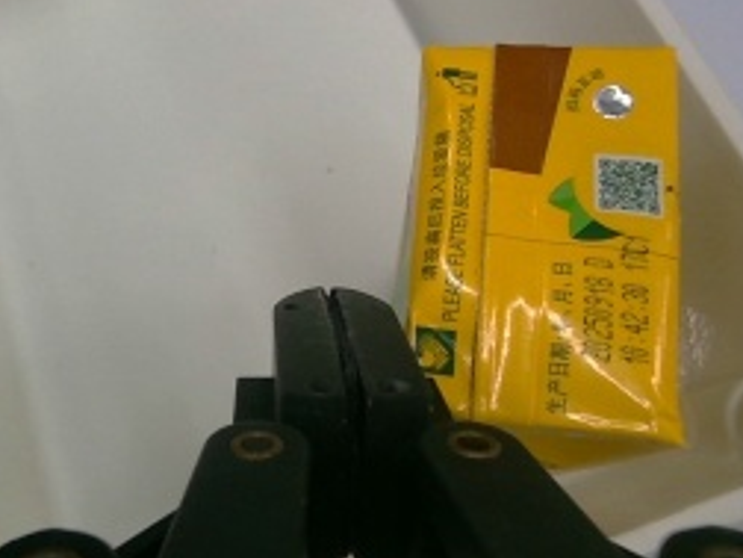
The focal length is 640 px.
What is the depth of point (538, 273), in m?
0.09
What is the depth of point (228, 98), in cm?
23.3
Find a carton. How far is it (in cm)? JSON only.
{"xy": [552, 252], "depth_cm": 9.3}
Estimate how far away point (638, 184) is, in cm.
9.3
